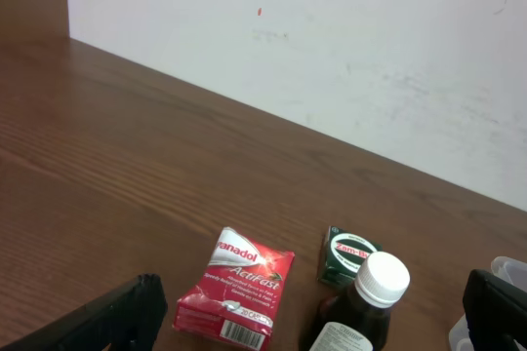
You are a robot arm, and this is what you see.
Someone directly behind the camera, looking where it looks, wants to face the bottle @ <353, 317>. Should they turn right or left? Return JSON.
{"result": "right"}
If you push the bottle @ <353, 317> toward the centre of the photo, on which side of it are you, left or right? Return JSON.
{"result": "right"}
